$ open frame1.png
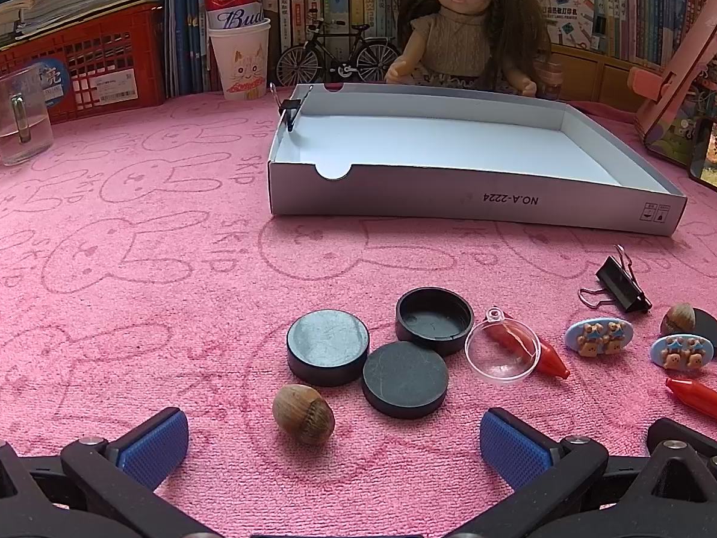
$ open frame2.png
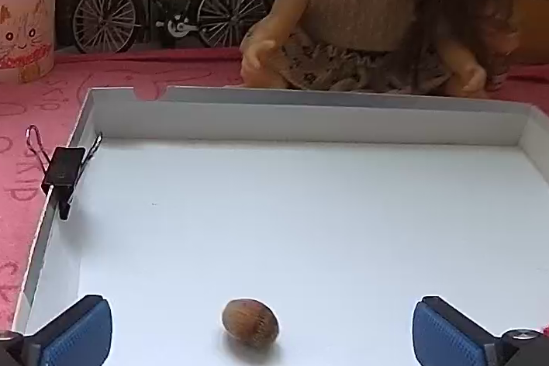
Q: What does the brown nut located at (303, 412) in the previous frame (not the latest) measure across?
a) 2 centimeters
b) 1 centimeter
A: a
